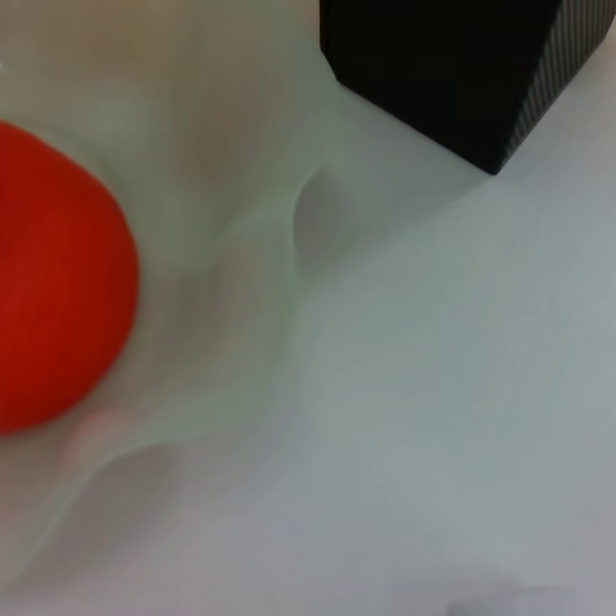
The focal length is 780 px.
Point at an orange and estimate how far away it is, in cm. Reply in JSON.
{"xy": [10, 270], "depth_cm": 18.8}
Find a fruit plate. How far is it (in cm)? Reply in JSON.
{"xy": [243, 257], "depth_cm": 21.0}
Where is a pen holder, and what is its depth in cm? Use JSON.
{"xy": [460, 66], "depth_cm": 21.7}
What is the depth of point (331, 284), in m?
0.243
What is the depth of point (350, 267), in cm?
24.6
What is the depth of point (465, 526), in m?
0.214
